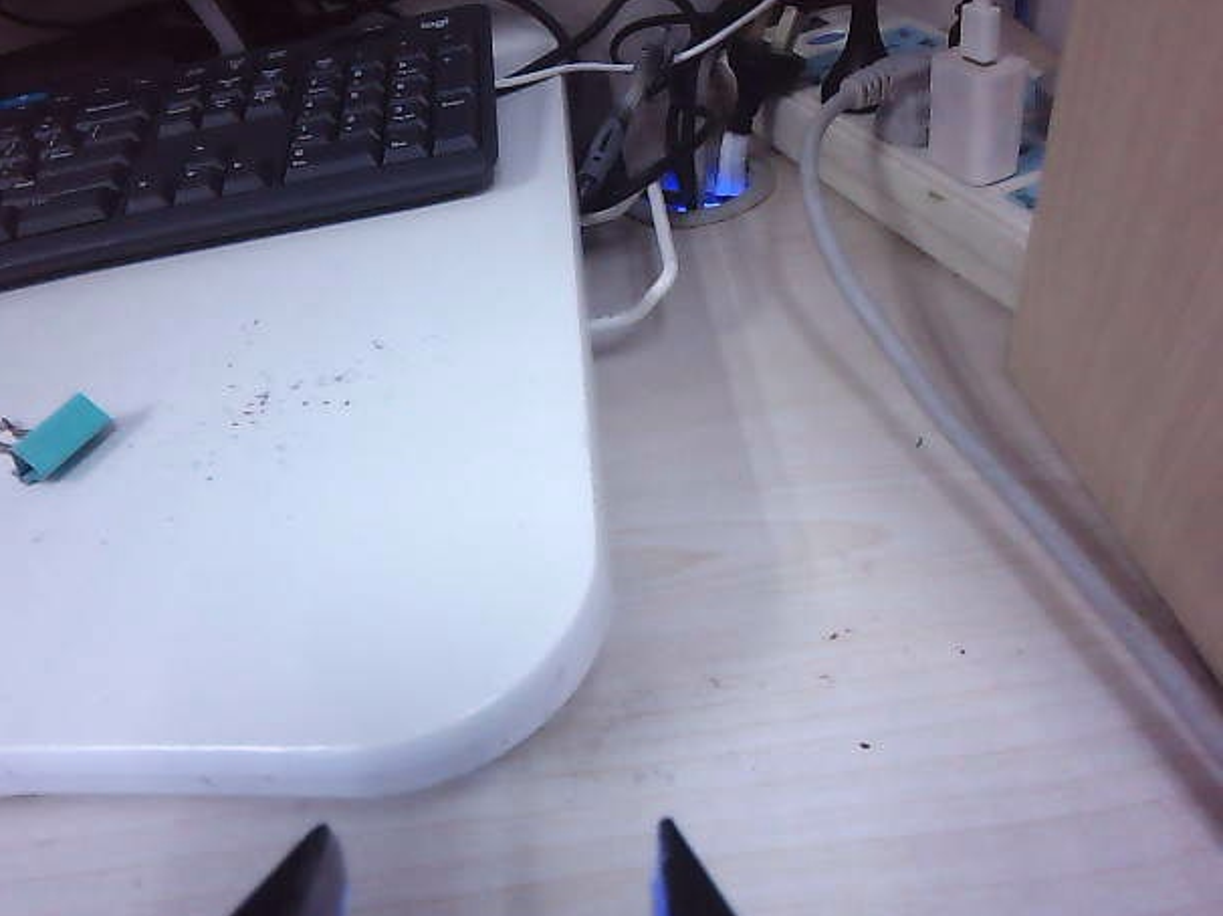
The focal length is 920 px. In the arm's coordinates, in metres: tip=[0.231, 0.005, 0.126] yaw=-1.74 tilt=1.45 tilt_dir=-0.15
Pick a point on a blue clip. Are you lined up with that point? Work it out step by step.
Blue clip: at (45, 448)
Spot straight below the gripper: below the picture
Error right in the picture ≈ -0.154 m
Error up in the picture ≈ 0.150 m
Picture right, in the arm's axes = (cos(yaw), sin(yaw)) = (cos(-1.74), sin(-1.74)) = (-0.168, -0.986)
Picture up, in the arm's axes = (-sin(yaw), cos(yaw)) = (0.986, -0.168)
Move = error right * picture right + error up * picture up = -0.154 * (-0.168, -0.986) + 0.150 * (0.986, -0.168) = (0.174, 0.127) m
Target = tip + move = (0.231, 0.005) + (0.174, 0.127) = (0.405, 0.132) m
Distance to move = sqrt(0.174^2 + 0.127^2) = 0.215 m
Lined up (within 0.02 m)? 0.215 >= 0.02, so no
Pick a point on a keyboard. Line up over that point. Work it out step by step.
Keyboard: at (114, 168)
Spot straight below the gripper: below the picture
Error right in the picture ≈ -0.194 m
Error up in the picture ≈ 0.311 m
Picture right, in the arm's axes = (cos(yaw), sin(yaw)) = (cos(-1.74), sin(-1.74)) = (-0.168, -0.986)
Picture up, in the arm's axes = (-sin(yaw), cos(yaw)) = (0.986, -0.168)
Move = error right * picture right + error up * picture up = -0.194 * (-0.168, -0.986) + 0.311 * (0.986, -0.168) = (0.339, 0.139) m
Target = tip + move = (0.231, 0.005) + (0.339, 0.139) = (0.570, 0.144) m
Distance to move = sqrt(0.339^2 + 0.139^2) = 0.366 m
Lined up before the move (within 0.02 m)? 0.366 >= 0.02, so no
